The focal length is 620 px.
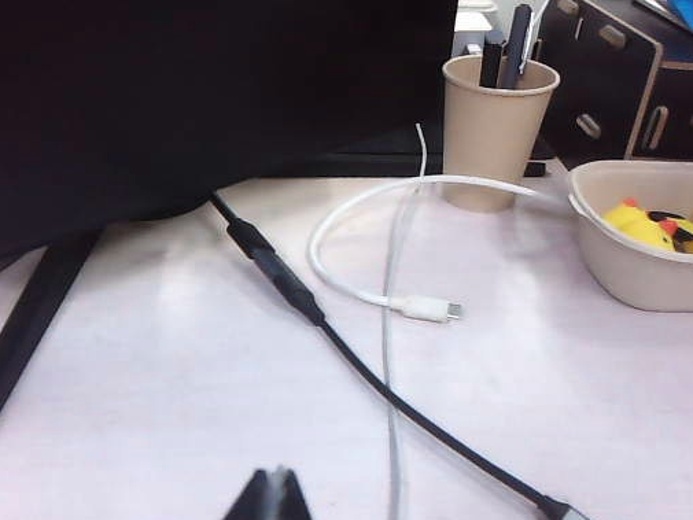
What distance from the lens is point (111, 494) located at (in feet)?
0.820

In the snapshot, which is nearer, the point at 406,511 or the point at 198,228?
the point at 406,511

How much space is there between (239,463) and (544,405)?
0.143 meters

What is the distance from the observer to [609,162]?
1.321 feet

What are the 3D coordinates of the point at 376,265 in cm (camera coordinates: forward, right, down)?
(38.7, 1.9, 0.3)

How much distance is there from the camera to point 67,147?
0.965ft

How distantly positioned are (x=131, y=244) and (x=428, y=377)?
209 millimetres

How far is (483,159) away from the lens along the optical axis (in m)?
0.420

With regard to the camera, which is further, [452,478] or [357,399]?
[357,399]

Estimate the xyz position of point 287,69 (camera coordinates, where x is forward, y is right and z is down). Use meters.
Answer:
(0.349, -0.033, -0.108)

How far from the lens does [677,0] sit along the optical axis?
41.4 cm

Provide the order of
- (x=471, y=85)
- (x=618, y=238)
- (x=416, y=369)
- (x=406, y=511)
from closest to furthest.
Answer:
(x=406, y=511)
(x=416, y=369)
(x=618, y=238)
(x=471, y=85)

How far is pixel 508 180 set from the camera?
0.432 meters

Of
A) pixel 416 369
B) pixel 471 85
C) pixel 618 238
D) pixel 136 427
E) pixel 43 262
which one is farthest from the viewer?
pixel 471 85

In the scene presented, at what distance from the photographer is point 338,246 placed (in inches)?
15.88

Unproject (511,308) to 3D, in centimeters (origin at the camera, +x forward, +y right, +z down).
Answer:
(35.6, 9.4, 2.7)

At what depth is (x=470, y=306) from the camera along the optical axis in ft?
1.169

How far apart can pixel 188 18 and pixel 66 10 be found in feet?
0.186

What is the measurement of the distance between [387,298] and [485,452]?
0.347 feet

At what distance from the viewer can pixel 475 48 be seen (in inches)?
20.68

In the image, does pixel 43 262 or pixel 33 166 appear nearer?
pixel 33 166

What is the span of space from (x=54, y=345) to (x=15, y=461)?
7.1 cm

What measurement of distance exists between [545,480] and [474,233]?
0.629 ft
